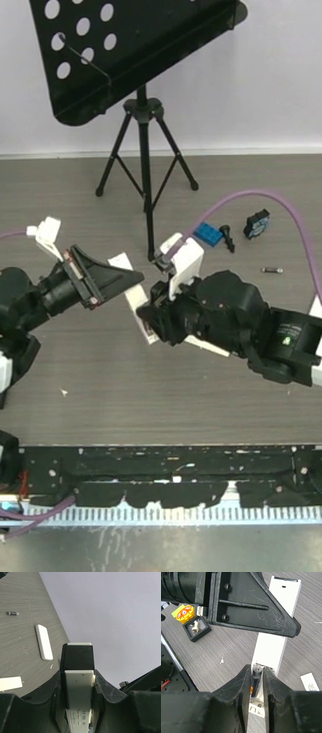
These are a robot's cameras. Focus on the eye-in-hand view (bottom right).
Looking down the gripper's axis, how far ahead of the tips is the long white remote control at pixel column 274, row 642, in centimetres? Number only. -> 2.4
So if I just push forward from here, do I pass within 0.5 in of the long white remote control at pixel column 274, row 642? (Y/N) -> N
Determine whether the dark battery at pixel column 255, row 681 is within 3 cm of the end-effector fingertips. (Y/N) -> Y
